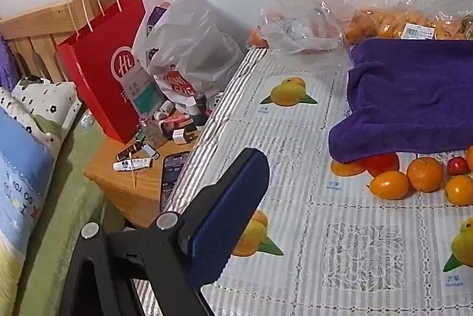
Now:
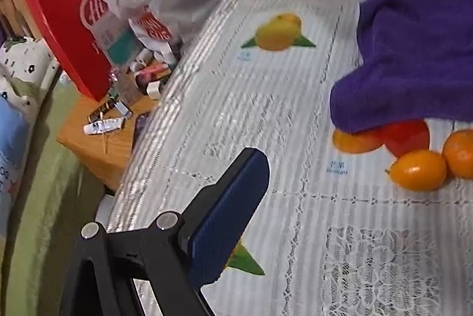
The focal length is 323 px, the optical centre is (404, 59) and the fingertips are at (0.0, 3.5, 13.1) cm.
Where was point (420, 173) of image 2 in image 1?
[389, 186]
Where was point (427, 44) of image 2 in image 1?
[399, 98]
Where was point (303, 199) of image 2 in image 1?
[311, 206]
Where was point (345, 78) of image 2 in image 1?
[338, 125]
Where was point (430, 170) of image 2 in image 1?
[396, 184]
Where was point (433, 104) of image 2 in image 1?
[401, 141]
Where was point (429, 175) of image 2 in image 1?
[396, 187]
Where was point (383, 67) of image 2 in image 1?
[365, 116]
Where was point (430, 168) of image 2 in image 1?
[396, 183]
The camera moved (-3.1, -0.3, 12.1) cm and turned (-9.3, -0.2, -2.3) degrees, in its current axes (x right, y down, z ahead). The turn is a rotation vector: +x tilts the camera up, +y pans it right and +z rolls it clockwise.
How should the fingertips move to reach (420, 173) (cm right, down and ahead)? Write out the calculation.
Same point in image 1: (389, 186)
Lens distortion: too large to triangulate
Depth ≈ 22.4 cm
Right of the camera ≈ 1.2 cm
Down from the camera ≈ 8.2 cm
From the fingertips = (right, down, depth) − fingertips = (1.2, 8.2, 22.4) − (0.0, 3.5, 13.1) = (1.2, 4.7, 9.3) cm
Would the fingertips close on that exact spot? no
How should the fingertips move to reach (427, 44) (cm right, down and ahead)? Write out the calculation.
Same point in image 1: (399, 98)
Lens distortion: small
Corrected for the turn = (399, 98) rotated by (9.3, 0.2, 2.3) degrees = (400, 45)
Shift in x = 400 − 427 = -27 px
Pixels from centre = 400 − 404 = -4 px
Depth = (focal length × move right − pixels from centre × move ahead) ÷ shift = (323 × (-3.1) − (-4) × 12.1) ÷ (-27) = (-1001.3 − (-48.4)) ÷ (-27) = -952.9 ÷ (-27) = 35.3 cm
Right of the camera = (x − centre x) × depth ÷ focal length = (427 − 404) × 35.3 ÷ 323 = 2.5 cm
Down from the camera = (y − centre y) × depth ÷ focal length = (44 − 59) × 35.3 ÷ 323 = -1.6 cm
From the fingertips = (right, down, depth) − fingertips = (2.5, -1.6, 35.3) − (0.0, 3.5, 13.1) = (2.5, -5.1, 22.2) cm
Would the fingertips close on that exact spot? no
